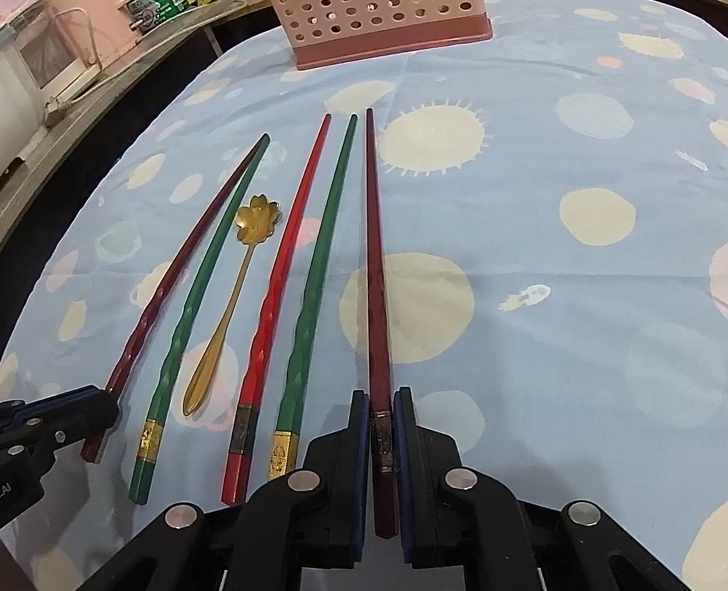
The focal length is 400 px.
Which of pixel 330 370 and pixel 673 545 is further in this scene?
pixel 330 370

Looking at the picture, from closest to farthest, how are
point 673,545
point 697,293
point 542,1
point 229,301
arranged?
point 673,545
point 697,293
point 229,301
point 542,1

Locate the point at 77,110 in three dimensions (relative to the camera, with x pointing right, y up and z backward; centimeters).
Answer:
(-36.7, 23.6, -36.6)

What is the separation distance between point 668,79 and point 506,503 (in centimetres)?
29.7

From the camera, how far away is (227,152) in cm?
27.3

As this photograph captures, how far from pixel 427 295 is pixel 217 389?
3.80 inches

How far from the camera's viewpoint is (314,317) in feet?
0.533

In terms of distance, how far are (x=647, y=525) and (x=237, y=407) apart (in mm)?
153

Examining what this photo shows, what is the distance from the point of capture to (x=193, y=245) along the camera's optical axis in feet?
0.719

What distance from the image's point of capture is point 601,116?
7.11 inches

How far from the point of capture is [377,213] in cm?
18.5

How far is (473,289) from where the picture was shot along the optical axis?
0.149 metres

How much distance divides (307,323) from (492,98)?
17.5 cm

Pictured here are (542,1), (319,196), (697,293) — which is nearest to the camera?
(697,293)

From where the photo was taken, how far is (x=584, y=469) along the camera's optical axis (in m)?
0.101

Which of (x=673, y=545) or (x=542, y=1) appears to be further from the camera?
(x=542, y=1)

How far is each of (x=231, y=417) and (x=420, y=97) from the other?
217 mm

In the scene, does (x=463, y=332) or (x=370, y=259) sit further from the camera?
(x=370, y=259)

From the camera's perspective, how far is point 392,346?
0.146 m

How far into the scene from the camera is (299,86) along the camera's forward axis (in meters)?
0.307

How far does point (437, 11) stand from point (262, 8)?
1.424ft

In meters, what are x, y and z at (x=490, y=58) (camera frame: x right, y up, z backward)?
(0.091, 0.176, -0.246)

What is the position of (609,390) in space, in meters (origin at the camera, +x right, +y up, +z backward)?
(0.081, -0.031, -0.111)
